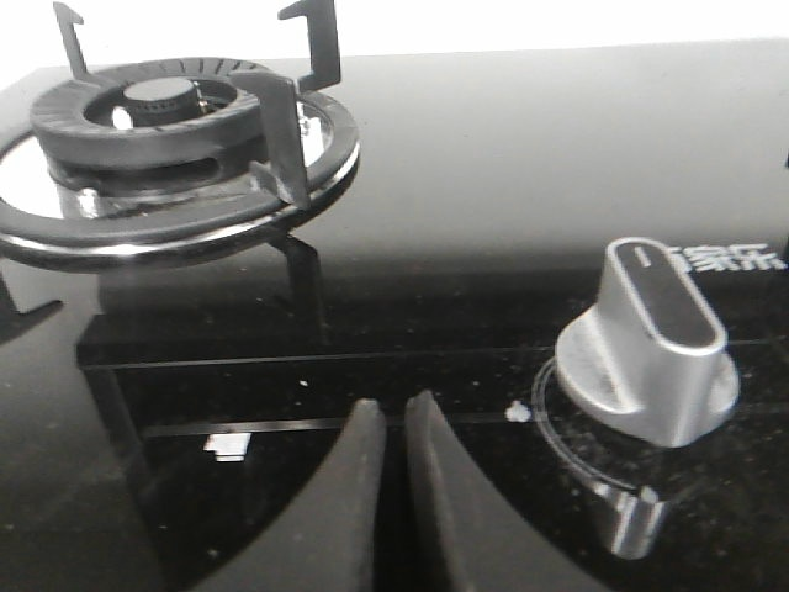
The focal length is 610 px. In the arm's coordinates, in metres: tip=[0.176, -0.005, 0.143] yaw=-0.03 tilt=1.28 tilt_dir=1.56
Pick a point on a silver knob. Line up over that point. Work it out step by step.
Silver knob: at (650, 341)
Where the gripper would land: (395, 531)
Offset right in the image ≈ 0.054 m
Offset up in the image ≈ 0.022 m
Image right, in the arm's axes = (cos(yaw), sin(yaw)) = (cos(-0.03), sin(-0.03)) = (1.000, -0.030)
Image up, in the arm's axes = (-sin(yaw), cos(yaw)) = (0.030, 1.000)
Move = offset right × image right + offset up × image up = 0.054 × (1.000, -0.030) + 0.022 × (0.030, 1.000) = (0.055, 0.020) m
New position = tip + move = (0.176, -0.005) + (0.055, 0.020) = (0.231, 0.015) m
Distance to move = √(0.055² + 0.020²) = 0.059 m
Lined up to begin with (within 0.02 m)? 0.059 ≥ 0.02, so no
